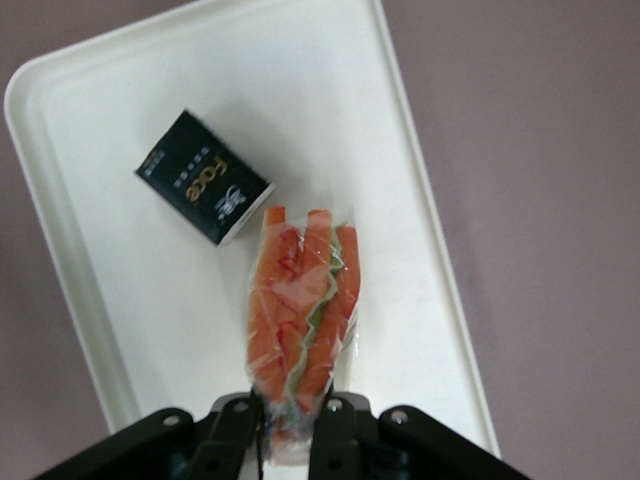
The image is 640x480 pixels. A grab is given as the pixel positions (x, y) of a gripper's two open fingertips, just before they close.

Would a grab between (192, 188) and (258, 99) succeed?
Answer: No

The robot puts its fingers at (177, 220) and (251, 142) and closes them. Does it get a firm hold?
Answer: Yes

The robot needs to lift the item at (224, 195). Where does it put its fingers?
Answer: [[178, 222], [247, 138]]

